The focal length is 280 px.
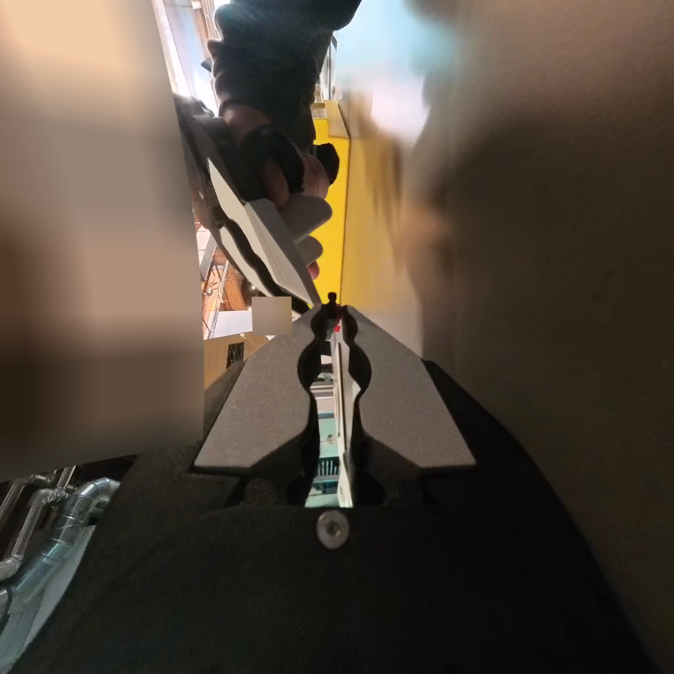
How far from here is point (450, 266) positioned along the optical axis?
0.333ft

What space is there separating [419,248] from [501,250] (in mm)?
59

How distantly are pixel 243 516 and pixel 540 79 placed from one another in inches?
4.20

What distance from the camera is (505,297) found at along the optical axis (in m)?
0.07

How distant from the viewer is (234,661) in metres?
0.04

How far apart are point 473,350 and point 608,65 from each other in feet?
0.21

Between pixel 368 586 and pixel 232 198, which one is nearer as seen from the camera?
pixel 368 586

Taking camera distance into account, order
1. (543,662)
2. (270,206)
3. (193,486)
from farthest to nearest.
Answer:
1. (270,206)
2. (193,486)
3. (543,662)

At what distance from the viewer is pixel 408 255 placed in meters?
0.14

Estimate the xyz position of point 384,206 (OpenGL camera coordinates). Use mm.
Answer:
(32, 87, -188)

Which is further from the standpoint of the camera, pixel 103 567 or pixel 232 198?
pixel 232 198

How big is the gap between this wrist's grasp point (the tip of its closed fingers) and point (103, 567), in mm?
124

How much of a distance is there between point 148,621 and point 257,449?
0.03 meters

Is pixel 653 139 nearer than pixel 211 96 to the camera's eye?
Yes

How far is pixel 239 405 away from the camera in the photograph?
79mm

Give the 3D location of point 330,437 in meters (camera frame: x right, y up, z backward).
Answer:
(-0.113, -1.668, -4.673)

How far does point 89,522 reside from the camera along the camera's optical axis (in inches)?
99.56

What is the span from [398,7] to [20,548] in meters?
3.26

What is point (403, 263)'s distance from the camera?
6.01 inches

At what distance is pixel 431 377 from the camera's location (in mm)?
90

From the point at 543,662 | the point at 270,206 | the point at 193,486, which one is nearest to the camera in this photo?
the point at 543,662

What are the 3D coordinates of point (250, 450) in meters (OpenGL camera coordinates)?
(-0.021, -0.027, -0.067)

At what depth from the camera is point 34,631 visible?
1947mm

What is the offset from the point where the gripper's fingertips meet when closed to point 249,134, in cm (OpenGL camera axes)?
(-5.0, 9.9, -0.8)

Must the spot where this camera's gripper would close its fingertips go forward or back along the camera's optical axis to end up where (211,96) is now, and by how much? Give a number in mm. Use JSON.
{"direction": "forward", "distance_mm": 4446}

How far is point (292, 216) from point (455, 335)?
0.12 meters

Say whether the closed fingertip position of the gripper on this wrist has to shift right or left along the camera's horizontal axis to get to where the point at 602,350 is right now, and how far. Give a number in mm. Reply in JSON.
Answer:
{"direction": "right", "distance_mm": 46}
